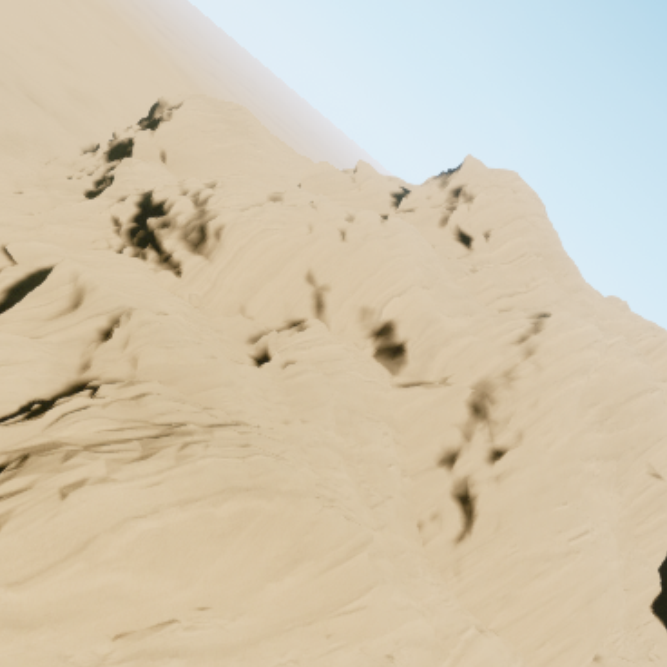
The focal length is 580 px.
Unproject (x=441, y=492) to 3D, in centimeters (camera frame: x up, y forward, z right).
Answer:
(-797, 2832, 540)

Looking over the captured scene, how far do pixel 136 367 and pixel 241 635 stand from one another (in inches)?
432

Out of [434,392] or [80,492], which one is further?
[434,392]

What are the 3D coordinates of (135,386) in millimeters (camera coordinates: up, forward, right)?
(-1836, 19333, -6599)

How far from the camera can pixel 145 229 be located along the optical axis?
126ft

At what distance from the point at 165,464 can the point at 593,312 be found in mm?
33798

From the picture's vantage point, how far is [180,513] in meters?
14.1

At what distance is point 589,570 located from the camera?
86.6 ft

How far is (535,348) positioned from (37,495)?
1012 inches

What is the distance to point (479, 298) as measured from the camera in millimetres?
35934

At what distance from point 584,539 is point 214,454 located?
818 inches

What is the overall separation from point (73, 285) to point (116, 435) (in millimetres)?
13653

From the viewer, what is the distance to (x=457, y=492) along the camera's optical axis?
28.2 meters

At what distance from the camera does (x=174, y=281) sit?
32.8 m

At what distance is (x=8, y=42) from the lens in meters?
83.8

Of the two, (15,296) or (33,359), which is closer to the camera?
(33,359)

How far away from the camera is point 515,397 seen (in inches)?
1177

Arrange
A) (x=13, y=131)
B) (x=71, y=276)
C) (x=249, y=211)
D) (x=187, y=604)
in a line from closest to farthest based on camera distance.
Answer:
(x=187, y=604), (x=71, y=276), (x=249, y=211), (x=13, y=131)

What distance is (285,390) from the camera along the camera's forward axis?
1010 inches

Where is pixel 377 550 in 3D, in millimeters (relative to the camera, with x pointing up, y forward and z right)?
(-7920, 20536, 1629)

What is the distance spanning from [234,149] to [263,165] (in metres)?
3.15

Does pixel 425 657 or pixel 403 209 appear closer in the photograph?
pixel 425 657

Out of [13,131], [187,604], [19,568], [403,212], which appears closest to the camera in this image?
[19,568]
